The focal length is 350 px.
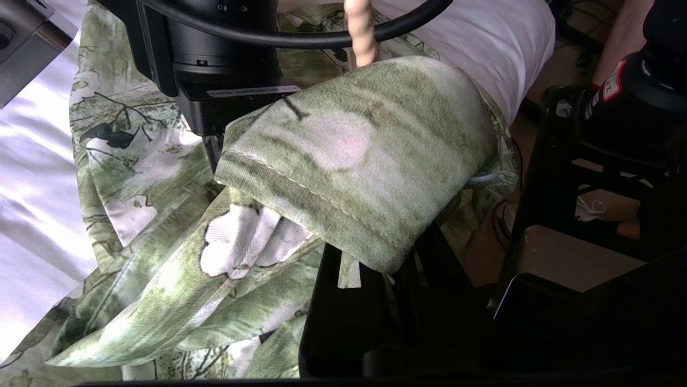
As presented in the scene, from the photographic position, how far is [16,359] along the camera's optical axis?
189 millimetres

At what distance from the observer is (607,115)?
0.341m

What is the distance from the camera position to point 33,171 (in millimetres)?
238

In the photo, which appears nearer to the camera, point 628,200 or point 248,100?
point 248,100

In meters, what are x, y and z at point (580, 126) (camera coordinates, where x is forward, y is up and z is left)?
(0.371, 0.079, -0.258)

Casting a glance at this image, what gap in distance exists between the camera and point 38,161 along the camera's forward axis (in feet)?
0.796

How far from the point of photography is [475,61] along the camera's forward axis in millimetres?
393

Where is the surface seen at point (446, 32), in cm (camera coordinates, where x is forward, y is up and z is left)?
(39.8, 19.2, -12.1)

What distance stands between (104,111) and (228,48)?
163mm

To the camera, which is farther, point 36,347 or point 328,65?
point 328,65

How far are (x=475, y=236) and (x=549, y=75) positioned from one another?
1290 mm

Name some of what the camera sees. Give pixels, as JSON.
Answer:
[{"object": "shirt", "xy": [365, 156]}]

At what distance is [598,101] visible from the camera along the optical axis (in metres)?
0.351

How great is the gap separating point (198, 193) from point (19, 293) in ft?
0.373

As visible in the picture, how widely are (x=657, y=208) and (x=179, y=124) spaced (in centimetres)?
44.5

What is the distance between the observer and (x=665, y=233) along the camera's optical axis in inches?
12.43

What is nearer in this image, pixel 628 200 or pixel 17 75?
pixel 17 75

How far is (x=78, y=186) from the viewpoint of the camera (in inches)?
9.38
